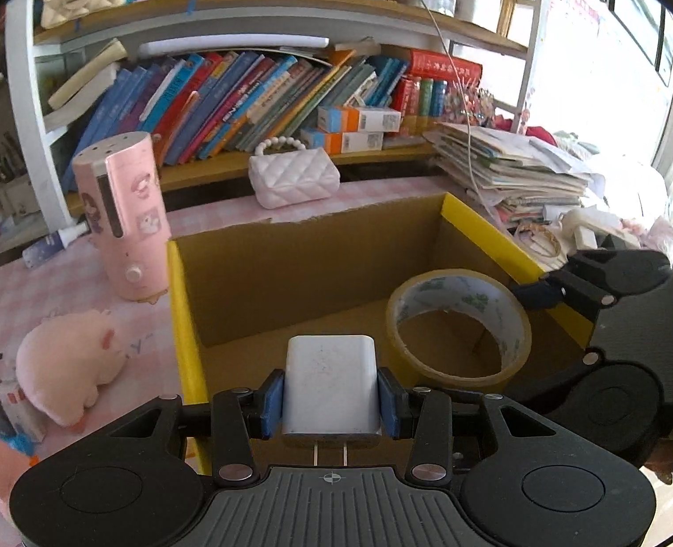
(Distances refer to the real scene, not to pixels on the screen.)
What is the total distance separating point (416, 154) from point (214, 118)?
37.8 cm

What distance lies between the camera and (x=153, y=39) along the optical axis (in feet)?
1.235

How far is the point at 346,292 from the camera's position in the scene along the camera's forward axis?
0.302m

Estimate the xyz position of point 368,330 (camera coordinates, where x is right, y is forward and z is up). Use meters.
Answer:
(0.030, 0.304, -0.053)

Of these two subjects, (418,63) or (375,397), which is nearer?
(375,397)

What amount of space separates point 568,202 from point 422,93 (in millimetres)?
383

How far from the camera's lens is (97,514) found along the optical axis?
3.6 cm

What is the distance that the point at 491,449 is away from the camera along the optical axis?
0.218 feet

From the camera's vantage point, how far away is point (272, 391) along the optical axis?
11.1cm

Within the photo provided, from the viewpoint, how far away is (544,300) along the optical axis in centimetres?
16.9

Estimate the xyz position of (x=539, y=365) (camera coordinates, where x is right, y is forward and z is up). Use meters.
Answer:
(0.152, 0.206, -0.066)

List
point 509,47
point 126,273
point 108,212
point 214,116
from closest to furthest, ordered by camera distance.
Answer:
point 108,212 < point 126,273 < point 214,116 < point 509,47

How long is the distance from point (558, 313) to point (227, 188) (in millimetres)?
498

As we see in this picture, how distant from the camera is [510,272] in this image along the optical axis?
23.0 cm

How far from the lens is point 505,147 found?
0.448 metres

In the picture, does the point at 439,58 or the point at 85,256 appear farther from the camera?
the point at 439,58

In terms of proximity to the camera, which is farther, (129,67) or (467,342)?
(129,67)

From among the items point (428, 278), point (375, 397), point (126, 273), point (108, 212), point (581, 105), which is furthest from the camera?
point (581, 105)

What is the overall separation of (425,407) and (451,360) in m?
0.212

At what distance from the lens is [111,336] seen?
8.51 inches

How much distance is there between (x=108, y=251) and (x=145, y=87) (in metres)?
0.309

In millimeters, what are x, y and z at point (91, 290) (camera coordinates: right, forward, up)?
(-289, 313, -14)

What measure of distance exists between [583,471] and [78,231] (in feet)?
1.846
